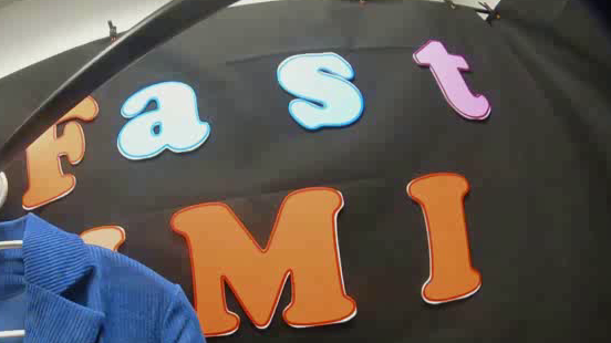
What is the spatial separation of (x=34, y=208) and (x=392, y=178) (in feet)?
3.036

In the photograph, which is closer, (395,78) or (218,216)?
(218,216)

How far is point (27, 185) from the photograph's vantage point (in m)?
0.762

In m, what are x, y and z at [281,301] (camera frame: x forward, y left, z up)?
(0.704, 0.038, -0.305)

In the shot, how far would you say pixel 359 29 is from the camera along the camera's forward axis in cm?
100.7

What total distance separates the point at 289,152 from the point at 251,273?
325 mm

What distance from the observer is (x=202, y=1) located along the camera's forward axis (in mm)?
150

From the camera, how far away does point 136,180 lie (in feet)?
2.579

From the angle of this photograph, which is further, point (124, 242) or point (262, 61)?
point (262, 61)

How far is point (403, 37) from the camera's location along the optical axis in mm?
1009

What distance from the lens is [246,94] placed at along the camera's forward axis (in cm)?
89.3

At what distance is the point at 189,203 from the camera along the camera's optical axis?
771 millimetres

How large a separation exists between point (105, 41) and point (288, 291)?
39.72 inches

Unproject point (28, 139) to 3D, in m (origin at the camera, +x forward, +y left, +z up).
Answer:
(0.213, 0.206, 0.040)

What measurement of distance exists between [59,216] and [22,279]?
1.928ft

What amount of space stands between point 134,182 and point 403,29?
3.151ft

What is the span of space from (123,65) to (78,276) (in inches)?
8.42

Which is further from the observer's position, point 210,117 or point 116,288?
point 210,117

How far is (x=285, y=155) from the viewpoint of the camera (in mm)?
830

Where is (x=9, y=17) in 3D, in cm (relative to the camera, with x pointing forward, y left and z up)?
(141.1, 152.5, 121.3)

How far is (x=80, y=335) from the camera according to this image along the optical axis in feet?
0.726

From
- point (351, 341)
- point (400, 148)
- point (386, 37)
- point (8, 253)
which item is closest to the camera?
point (8, 253)

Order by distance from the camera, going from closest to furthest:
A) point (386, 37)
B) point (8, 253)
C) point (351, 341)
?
1. point (8, 253)
2. point (351, 341)
3. point (386, 37)
